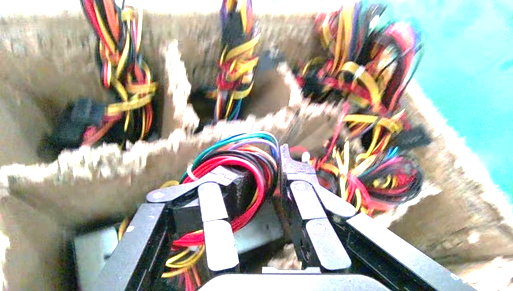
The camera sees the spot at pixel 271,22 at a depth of 22.5 centimeters.
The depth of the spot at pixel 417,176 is 18.9 centimeters.
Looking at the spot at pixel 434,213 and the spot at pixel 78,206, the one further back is the spot at pixel 434,213.
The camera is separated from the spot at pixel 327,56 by 24.2 centimeters.
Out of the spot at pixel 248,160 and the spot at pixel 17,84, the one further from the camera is the spot at pixel 17,84.
